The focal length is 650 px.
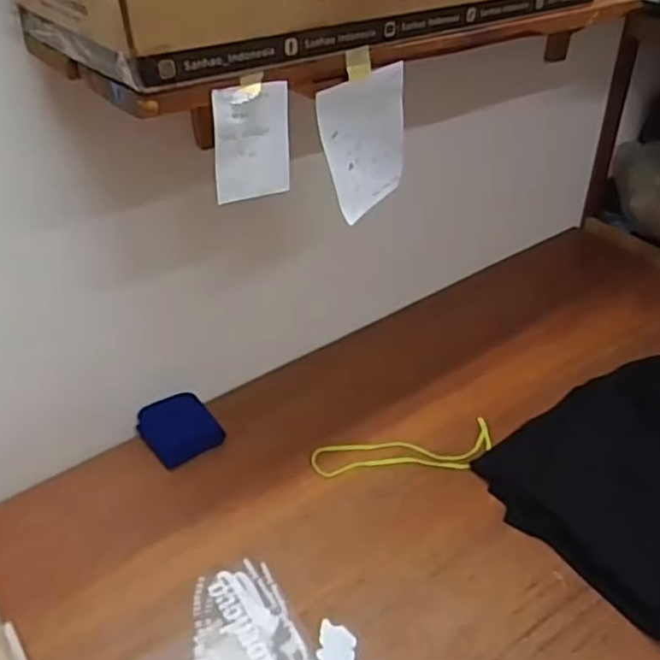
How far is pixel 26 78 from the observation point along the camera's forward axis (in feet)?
2.794

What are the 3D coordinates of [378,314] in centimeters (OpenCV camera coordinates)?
(10.0, -3.2, 132.4)

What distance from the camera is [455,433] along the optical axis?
44.55 inches

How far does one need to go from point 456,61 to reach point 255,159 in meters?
1.096

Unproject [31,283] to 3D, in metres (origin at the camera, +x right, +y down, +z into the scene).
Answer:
(-0.435, -0.069, 0.990)

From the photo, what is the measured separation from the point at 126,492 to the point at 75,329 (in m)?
0.268

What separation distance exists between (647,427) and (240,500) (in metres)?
0.696

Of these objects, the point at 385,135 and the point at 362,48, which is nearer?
the point at 362,48

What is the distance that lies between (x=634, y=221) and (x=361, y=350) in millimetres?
849

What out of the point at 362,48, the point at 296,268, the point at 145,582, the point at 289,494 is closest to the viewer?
the point at 362,48

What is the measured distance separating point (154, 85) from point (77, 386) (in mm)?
669

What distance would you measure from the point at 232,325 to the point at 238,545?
0.376m

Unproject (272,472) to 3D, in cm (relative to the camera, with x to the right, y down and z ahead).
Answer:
(-9.2, 23.2, 108.1)

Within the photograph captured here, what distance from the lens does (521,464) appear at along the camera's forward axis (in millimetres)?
1263

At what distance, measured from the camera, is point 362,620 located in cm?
87.8

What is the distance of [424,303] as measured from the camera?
1.450m

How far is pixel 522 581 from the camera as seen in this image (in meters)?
0.912

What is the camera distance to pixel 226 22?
1.792 ft

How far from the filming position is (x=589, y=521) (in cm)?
112.9

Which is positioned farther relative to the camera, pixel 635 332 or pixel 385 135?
pixel 635 332

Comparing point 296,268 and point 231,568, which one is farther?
point 296,268

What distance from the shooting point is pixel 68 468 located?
1110 millimetres

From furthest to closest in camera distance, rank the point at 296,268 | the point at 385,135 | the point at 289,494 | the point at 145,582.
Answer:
the point at 296,268 > the point at 289,494 > the point at 145,582 > the point at 385,135
